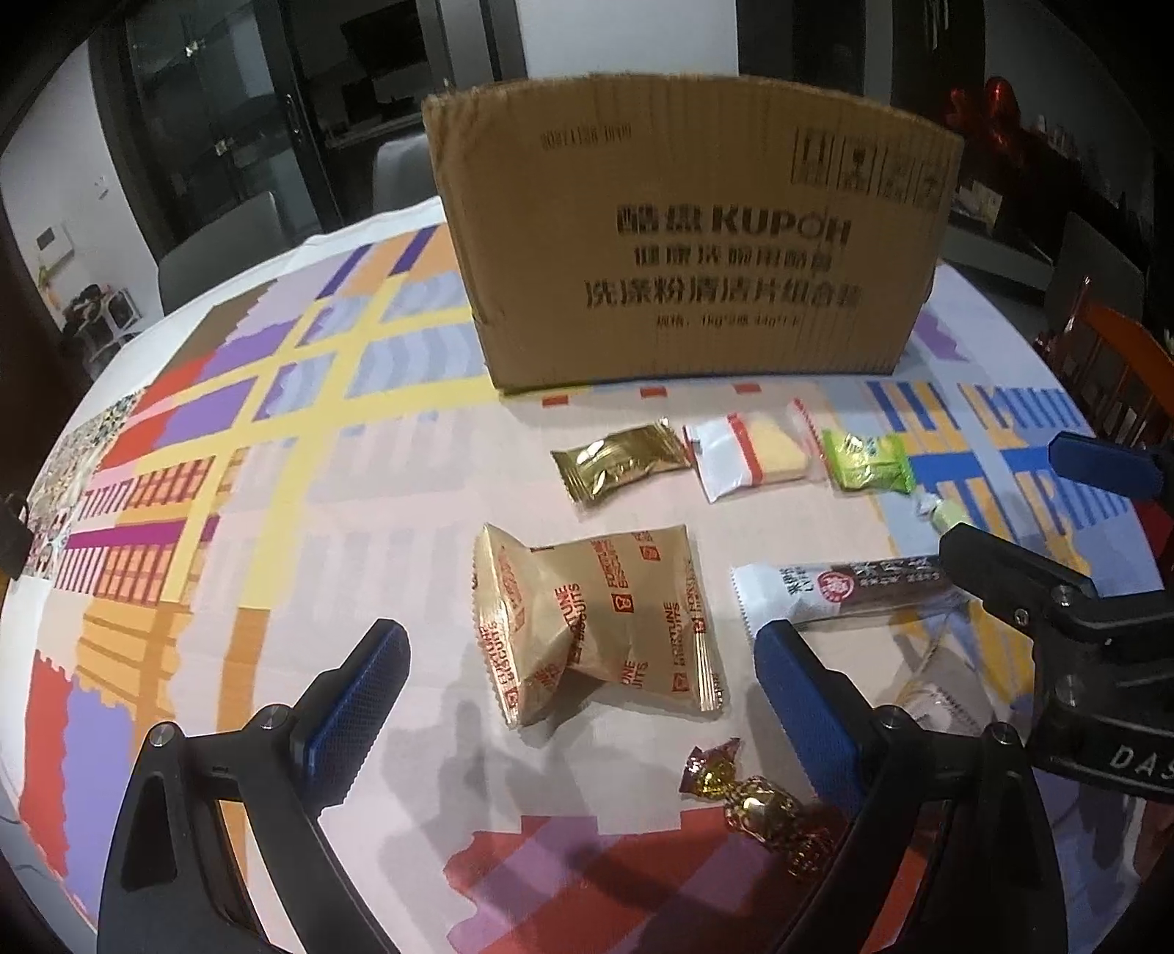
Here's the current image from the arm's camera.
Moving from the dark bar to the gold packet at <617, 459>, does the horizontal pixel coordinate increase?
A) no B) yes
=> A
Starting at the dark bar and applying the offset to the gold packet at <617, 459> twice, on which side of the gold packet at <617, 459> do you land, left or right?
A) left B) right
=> A
